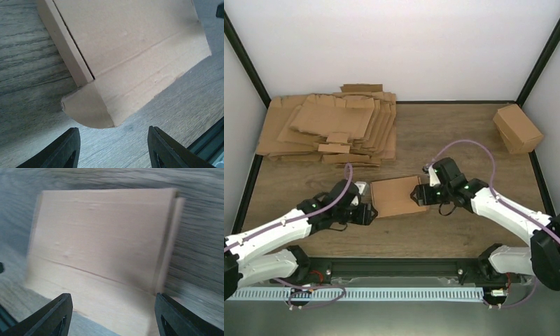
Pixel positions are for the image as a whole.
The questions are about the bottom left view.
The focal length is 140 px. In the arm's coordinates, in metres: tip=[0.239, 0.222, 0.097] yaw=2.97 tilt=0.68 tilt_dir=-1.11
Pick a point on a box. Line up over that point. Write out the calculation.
Box: at (102, 245)
Spot straight below the gripper: (129, 292)
Error right in the picture ≈ -0.029 m
Error up in the picture ≈ 0.046 m
Picture right, in the arm's axes = (cos(yaw), sin(yaw)) = (cos(2.97), sin(2.97)) = (-0.985, 0.171)
Picture up, in the arm's axes = (-sin(yaw), cos(yaw)) = (-0.171, -0.985)
Move = error right × picture right + error up × picture up = -0.029 × (-0.985, 0.171) + 0.046 × (-0.171, -0.985) = (0.021, -0.050) m
Goal = tip + move = (0.239, 0.222) + (0.021, -0.050) = (0.260, 0.172) m
Length of the move = √(0.021² + (-0.050)²) = 0.054 m
Lined up before the move (within 0.02 m)? 0.054 ≥ 0.02, so no
